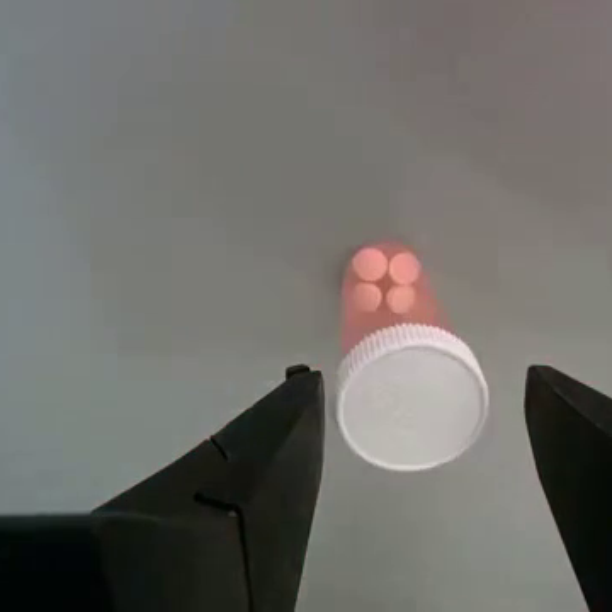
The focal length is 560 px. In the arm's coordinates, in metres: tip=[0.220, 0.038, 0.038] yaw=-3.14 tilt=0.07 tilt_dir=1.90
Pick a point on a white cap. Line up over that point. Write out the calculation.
White cap: at (410, 403)
Going straight down, the gripper lands at: (441, 402)
Offset right in the image ≈ -0.007 m
Offset up in the image ≈ 0.009 m
Image right, in the arm's axes = (cos(yaw), sin(yaw)) = (cos(-3.14), sin(-3.14)) = (-1.000, -0.002)
Image up, in the arm's axes = (-sin(yaw), cos(yaw)) = (0.002, -1.000)
Move = offset right · image right + offset up · image up = -0.007 · (-1.000, -0.002) + 0.009 · (0.002, -1.000) = (0.007, -0.009) m
New position = tip + move = (0.220, 0.038) + (0.007, -0.009) = (0.227, 0.029) m
Length of the move = √(0.007² + (-0.009)²) = 0.011 m
Lined up before the move (within 0.02 m)? 0.011 < 0.02, so yes
